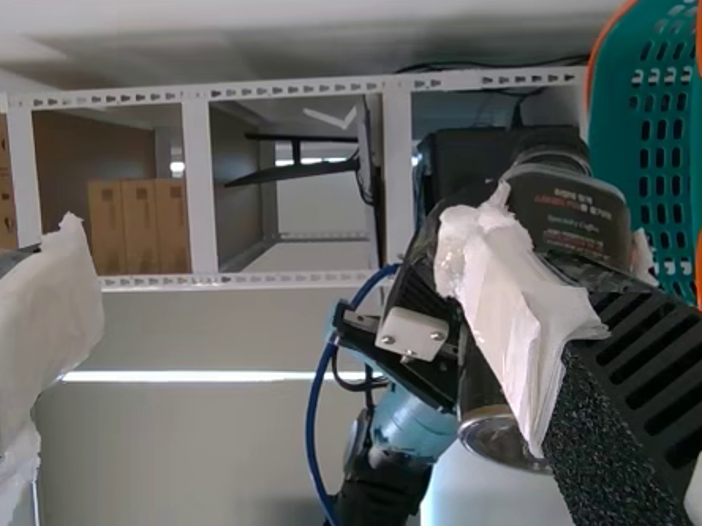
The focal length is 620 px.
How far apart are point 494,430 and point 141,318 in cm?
254.5

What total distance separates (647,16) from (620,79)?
86mm

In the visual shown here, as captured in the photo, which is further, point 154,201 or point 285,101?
point 285,101

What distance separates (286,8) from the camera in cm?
103.5

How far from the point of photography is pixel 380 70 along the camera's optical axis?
1.562 m

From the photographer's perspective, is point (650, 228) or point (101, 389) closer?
point (650, 228)

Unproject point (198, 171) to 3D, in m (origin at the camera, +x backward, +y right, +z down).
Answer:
(-1.186, -0.296, -0.177)

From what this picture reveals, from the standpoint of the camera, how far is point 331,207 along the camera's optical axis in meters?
2.286

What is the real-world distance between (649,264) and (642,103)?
21.42 inches

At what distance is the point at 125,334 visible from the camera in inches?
102.76

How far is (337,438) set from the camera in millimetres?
2537

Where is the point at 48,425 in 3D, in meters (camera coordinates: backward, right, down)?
(-2.665, -1.334, 0.718)

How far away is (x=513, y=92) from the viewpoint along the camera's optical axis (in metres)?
1.247

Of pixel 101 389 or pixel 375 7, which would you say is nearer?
pixel 375 7

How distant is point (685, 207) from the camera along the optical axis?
75.1 centimetres

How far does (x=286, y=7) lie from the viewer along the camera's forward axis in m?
1.025

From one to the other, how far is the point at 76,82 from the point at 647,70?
56.30 inches

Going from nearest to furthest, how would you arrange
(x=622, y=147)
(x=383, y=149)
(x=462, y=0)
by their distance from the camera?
(x=622, y=147), (x=462, y=0), (x=383, y=149)

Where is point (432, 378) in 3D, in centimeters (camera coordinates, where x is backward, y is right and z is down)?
(-36.6, 4.7, 6.7)

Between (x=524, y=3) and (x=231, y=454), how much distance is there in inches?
85.66

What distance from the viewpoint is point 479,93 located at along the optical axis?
4.070ft

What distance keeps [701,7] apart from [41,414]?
9.333 feet

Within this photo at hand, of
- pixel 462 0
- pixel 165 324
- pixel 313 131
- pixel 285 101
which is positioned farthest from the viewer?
pixel 165 324
